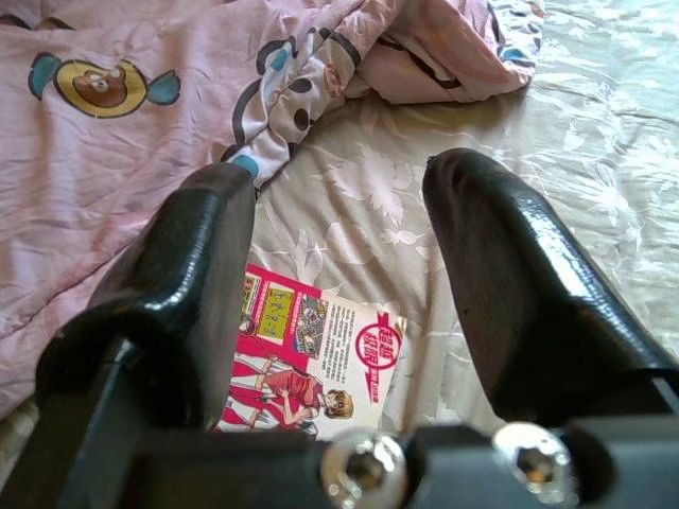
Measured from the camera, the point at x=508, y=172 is 7.6cm away.
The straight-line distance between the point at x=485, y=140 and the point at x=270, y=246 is 28.7cm.
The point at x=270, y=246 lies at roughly 38.9cm from the camera.
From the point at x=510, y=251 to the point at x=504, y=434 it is 2.6cm.
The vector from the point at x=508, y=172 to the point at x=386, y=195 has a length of 36.2cm.
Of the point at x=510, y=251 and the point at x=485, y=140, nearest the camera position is the point at x=510, y=251.
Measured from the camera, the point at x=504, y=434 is 5.2cm away.
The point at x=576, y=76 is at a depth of 58.8cm.
